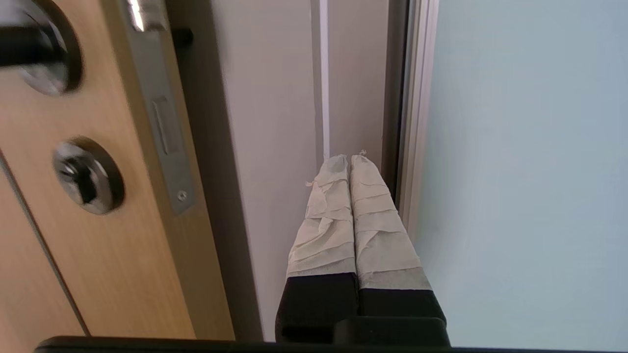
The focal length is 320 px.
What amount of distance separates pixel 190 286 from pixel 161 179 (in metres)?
0.099

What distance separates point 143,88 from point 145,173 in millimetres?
55

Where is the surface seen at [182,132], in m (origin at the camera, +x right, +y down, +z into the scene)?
(-0.098, -0.037, 0.237)

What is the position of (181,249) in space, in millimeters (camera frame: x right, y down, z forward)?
(-105, 54, 251)

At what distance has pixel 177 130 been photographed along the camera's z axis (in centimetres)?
23.1

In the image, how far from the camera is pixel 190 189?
0.829 ft

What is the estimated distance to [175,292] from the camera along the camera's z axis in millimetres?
258

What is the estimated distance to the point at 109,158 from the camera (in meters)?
0.214

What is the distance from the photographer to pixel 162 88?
21.2 centimetres

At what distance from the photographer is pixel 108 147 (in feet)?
0.697

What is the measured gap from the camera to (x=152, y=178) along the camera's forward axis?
215 millimetres

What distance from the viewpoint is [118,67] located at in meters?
0.184

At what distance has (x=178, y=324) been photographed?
27.6 centimetres

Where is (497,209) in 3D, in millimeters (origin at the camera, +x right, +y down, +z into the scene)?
(169, 26, 290)

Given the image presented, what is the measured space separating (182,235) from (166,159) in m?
0.064

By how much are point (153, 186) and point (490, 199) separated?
0.922 ft

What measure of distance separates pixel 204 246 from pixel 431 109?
0.732ft
